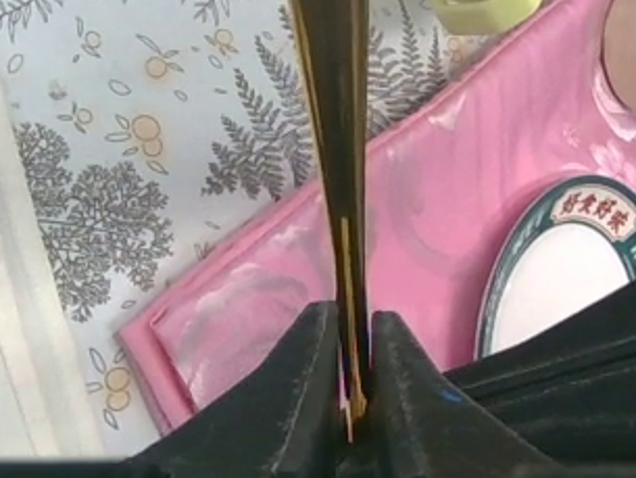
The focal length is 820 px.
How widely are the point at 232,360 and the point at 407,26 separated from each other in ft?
0.619

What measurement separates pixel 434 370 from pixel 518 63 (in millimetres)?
344

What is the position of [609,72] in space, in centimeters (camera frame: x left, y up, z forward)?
(-18.3, 10.4, 50.0)

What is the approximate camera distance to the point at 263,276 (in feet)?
1.074

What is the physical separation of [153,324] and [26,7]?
121 millimetres

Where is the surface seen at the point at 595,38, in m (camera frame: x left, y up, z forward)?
(-0.169, 0.122, 0.487)

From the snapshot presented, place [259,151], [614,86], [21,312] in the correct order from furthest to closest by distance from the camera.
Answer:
[614,86]
[259,151]
[21,312]

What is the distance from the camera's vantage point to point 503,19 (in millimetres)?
308

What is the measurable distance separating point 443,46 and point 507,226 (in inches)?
3.98

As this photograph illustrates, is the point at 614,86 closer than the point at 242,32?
No

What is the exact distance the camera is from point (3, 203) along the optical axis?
285 millimetres

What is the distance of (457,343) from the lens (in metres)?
0.421

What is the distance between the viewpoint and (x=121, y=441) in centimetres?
31.6

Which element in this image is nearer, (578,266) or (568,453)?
(568,453)

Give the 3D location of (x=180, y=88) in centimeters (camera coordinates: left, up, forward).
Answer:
(5.4, 5.9, 32.6)

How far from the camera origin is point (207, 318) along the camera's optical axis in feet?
1.020

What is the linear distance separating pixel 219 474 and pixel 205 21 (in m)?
0.280

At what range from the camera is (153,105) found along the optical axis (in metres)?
0.319

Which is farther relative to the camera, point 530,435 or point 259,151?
point 259,151

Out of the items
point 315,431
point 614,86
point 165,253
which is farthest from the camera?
point 614,86

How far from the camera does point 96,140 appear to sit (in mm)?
306

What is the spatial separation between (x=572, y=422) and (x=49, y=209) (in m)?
0.213

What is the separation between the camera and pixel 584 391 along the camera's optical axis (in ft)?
0.475
